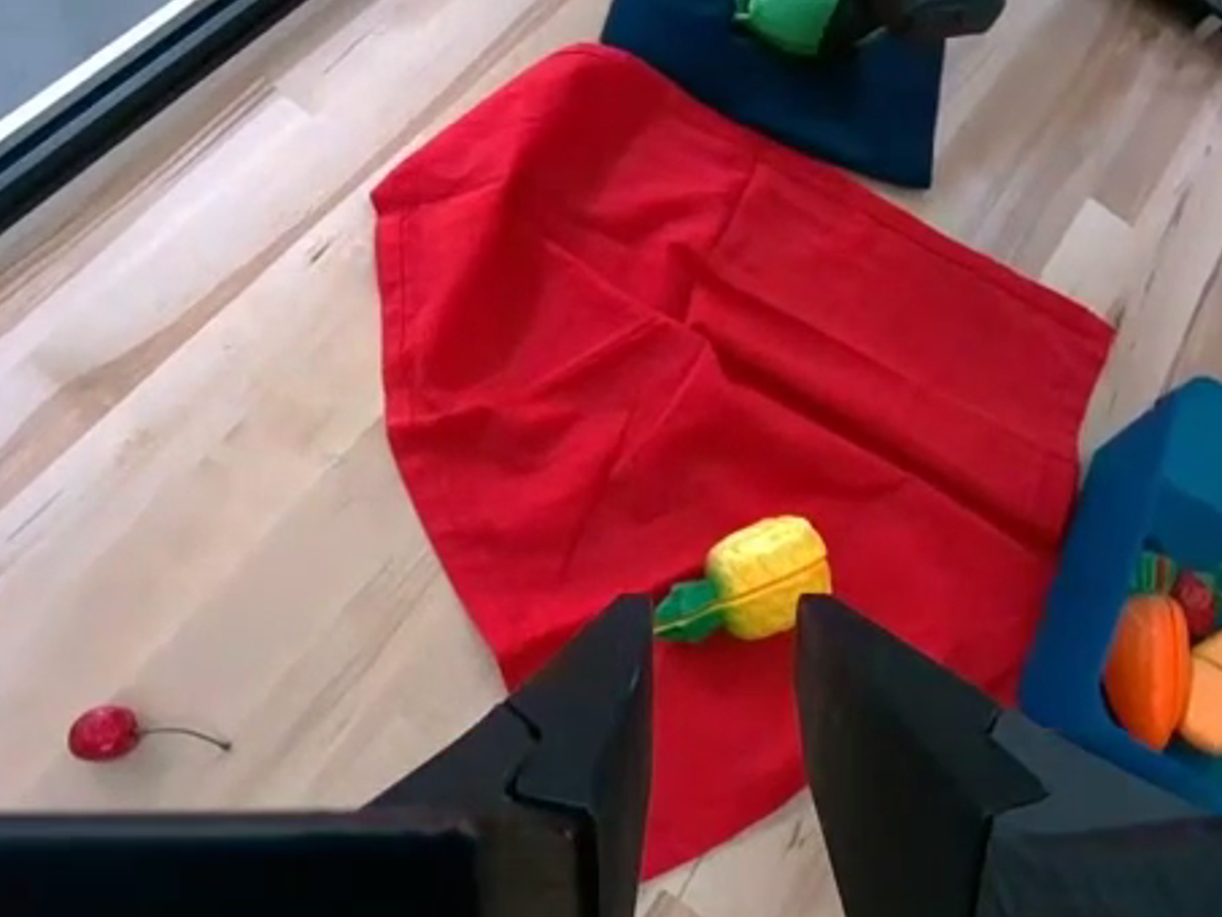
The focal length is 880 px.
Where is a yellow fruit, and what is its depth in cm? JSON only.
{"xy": [770, 570], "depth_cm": 36.9}
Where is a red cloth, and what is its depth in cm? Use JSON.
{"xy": [702, 349], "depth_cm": 42.2}
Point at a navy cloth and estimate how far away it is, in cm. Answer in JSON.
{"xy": [848, 106], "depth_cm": 50.5}
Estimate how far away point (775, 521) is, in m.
0.39
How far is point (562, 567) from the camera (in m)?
0.39
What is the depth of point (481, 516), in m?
0.39
